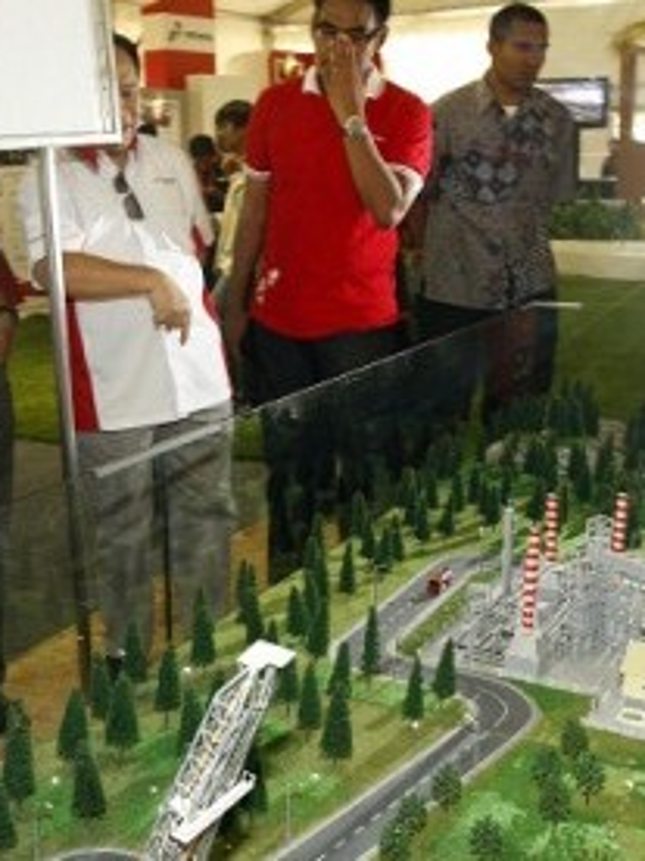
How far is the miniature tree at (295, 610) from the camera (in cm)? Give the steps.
Edge pixels: (294, 585), (294, 635)
Physical size ≈ 11.0 cm
Size in pixels = 635 - 585 = 50 px
Focal length ≈ 1250 px
Distance = focal length · physical size / size in pixels = 1250 · 11.0 / 50 = 275.0 cm
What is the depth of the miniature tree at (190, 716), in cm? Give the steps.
Edge pixels: (189, 687), (181, 753)
Physical size ≈ 12.4 cm
Size in pixels = √((189 - 181)² + (753 - 687)²) = 66 px
Distance = focal length · physical size / size in pixels = 1250 · 12.4 / 66 = 234.8 cm
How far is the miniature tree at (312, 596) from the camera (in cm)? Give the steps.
Edge pixels: (306, 570), (310, 617)
Physical size ≈ 10.5 cm
Size in pixels = √((310 - 306)² + (617 - 570)²) = 47 px
Distance = focal length · physical size / size in pixels = 1250 · 10.5 / 47 = 279.3 cm
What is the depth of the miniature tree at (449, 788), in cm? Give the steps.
Edge pixels: (447, 766), (447, 810)
Physical size ≈ 7.8 cm
Size in pixels = 810 - 766 = 44 px
Distance = focal length · physical size / size in pixels = 1250 · 7.8 / 44 = 221.6 cm
